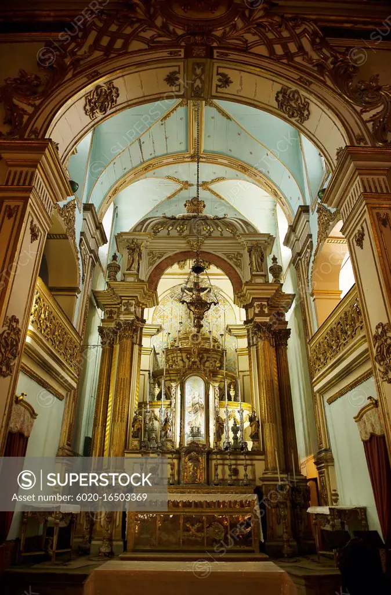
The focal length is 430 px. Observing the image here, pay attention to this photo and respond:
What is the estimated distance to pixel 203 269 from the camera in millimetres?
10414

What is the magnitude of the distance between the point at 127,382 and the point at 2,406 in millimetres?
6219

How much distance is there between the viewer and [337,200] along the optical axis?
6.32m

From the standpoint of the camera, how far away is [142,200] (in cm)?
1351

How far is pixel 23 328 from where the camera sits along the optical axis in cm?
508

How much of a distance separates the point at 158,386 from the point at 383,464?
7260 mm

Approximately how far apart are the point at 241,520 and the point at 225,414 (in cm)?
321

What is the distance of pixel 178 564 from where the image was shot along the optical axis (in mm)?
6094

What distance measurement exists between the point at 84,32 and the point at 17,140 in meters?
2.50

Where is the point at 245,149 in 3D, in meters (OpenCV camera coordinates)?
(1.29, -3.85, 11.27)

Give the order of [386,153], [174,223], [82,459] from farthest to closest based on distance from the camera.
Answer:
[174,223] → [82,459] → [386,153]

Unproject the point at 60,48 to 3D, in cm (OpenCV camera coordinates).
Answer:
(-212, -388, 677)

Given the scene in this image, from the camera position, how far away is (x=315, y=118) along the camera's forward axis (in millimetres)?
6902

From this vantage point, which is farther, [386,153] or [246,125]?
[246,125]

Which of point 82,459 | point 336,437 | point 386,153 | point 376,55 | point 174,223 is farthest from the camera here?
point 174,223

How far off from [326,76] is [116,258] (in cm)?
712

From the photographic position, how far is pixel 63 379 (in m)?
8.86

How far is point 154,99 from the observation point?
297 inches

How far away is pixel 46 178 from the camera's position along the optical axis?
5.90 m

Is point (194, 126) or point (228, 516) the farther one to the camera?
point (194, 126)

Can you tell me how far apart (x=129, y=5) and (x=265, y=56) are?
2361 millimetres

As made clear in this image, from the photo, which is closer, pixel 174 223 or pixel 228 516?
pixel 228 516

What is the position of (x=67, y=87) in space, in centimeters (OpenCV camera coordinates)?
(-191, -311, 643)
